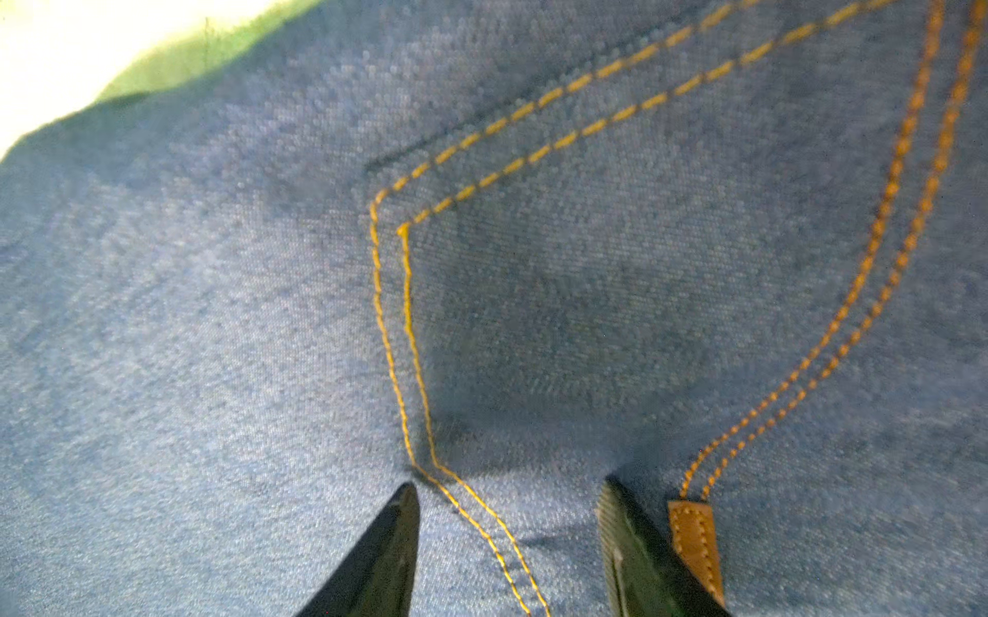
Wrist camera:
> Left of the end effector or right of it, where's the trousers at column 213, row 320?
left
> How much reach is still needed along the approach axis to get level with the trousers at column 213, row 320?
around 1.1cm
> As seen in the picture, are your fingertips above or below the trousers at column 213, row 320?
below
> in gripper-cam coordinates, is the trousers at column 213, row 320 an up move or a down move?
up
